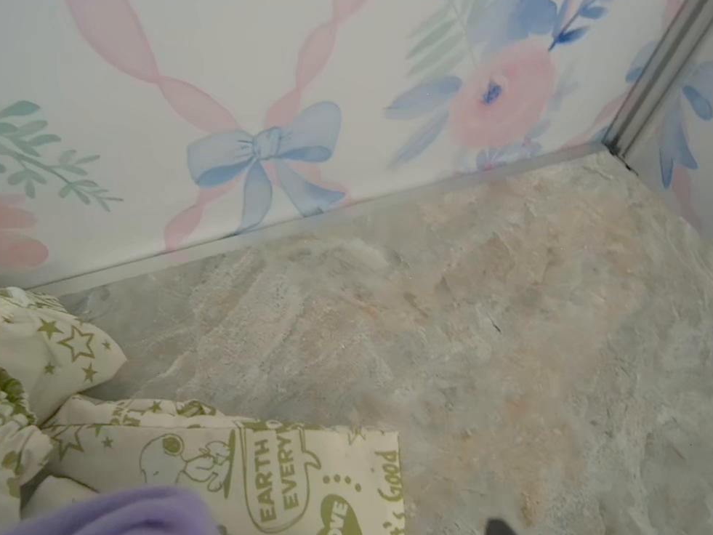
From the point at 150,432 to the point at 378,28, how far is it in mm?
330

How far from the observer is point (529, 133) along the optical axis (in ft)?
1.99

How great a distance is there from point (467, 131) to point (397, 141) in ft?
0.31

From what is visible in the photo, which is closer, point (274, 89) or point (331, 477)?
point (331, 477)

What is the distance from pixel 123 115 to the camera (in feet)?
1.15

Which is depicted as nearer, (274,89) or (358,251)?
(274,89)

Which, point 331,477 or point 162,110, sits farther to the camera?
point 162,110

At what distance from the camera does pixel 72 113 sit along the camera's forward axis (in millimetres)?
331

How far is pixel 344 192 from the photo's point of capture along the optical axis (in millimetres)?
519

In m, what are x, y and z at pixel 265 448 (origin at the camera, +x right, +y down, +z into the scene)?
(-0.051, 0.094, 0.270)

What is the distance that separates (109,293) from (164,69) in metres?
0.18

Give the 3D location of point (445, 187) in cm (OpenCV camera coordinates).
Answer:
(9.8, -8.3, 54.7)

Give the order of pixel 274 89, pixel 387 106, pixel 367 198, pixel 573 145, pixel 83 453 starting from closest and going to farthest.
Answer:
pixel 83 453
pixel 274 89
pixel 387 106
pixel 367 198
pixel 573 145

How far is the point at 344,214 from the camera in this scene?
1.631ft

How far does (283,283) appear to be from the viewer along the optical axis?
43.2 cm

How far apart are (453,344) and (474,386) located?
0.125ft

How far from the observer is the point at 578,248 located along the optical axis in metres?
0.52

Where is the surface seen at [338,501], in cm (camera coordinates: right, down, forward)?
(-1.0, 11.7, 26.1)

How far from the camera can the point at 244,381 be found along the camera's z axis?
37.0cm

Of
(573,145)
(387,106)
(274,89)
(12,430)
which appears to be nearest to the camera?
(12,430)

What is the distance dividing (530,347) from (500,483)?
122 millimetres

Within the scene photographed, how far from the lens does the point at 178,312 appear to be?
397mm

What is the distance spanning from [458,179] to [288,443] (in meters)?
0.37
